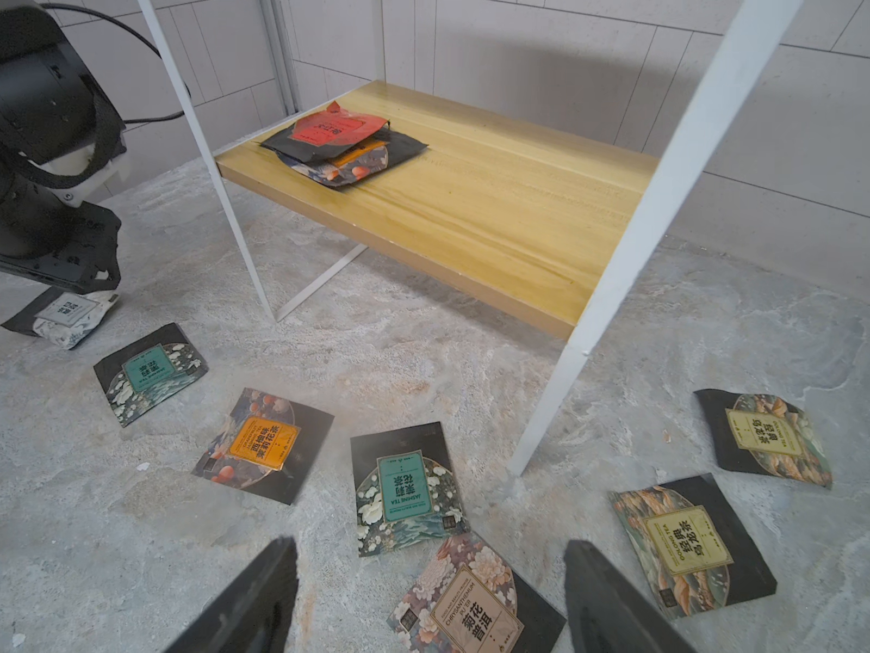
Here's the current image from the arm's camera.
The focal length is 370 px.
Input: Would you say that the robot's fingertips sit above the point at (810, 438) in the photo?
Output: No.
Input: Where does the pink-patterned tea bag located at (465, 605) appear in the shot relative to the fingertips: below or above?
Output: In the shot, the pink-patterned tea bag located at (465, 605) is below the fingertips.
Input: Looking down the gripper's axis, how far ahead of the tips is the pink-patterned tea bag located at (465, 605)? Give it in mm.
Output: 84 millimeters forward.
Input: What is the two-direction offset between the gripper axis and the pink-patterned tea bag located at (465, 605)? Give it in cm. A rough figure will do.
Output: The gripper should go 2 centimeters to the right and 17 centimeters down.
